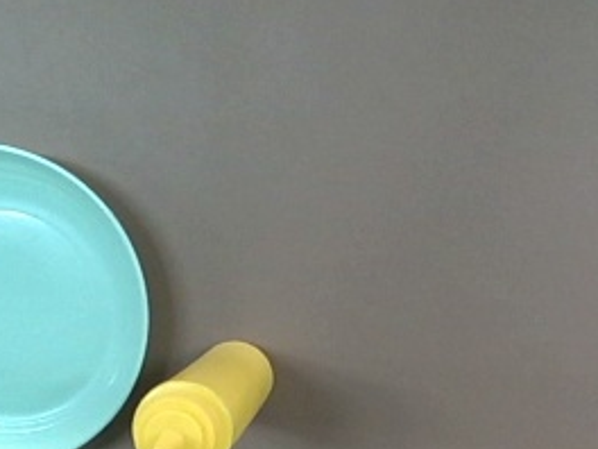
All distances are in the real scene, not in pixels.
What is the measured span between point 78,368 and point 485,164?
0.29 meters

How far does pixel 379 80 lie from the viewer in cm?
54.5

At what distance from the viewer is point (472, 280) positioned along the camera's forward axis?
53.8 centimetres

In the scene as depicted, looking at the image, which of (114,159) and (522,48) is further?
(114,159)

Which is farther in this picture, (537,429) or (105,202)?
(105,202)

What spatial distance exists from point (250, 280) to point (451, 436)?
0.531 feet

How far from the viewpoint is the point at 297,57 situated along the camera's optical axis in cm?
55.3

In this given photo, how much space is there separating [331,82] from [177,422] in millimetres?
234

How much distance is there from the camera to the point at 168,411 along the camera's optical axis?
1.392ft

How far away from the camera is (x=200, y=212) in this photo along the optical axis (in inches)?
22.33

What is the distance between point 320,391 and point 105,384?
134mm

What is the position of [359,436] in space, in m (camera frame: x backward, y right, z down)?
(-0.554, 0.038, 0.136)

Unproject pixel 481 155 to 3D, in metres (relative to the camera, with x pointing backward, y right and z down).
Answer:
(-0.536, 0.112, -0.042)

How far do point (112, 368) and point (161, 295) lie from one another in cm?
5.5

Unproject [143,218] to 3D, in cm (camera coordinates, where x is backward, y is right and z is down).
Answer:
(-57.4, -9.4, -0.2)

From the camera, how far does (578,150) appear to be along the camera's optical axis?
0.53m

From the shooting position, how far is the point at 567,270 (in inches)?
20.80

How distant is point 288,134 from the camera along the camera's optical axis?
556mm

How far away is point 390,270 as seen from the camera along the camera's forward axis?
0.55 metres

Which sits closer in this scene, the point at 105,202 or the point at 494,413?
the point at 494,413

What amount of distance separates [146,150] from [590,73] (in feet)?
0.91
